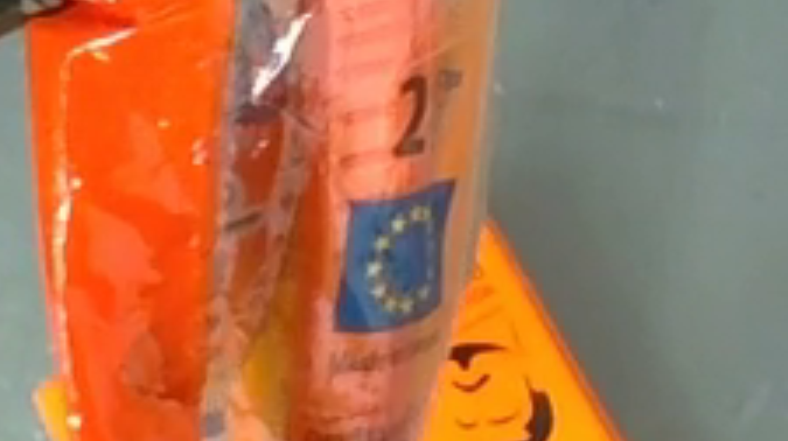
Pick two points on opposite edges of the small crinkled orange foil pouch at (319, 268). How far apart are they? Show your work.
Actual size ≈ 3.6 cm
Opposite edges: (46, 276), (470, 264)
Size in the image = √((470 − 46)² + (276 − 264)²) = 424 px
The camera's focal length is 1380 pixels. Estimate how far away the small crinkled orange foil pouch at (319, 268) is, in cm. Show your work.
Depth = focal length × actual size / size in the image = 1380 × 3.6 / 424 = 11.7 cm
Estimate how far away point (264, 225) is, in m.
0.112
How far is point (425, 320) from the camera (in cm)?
11.6
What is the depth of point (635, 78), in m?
0.276
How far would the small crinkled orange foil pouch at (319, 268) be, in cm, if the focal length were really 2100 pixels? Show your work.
Depth = focal length × actual size / size in the image = 2100 × 3.6 / 424 = 17.8 cm
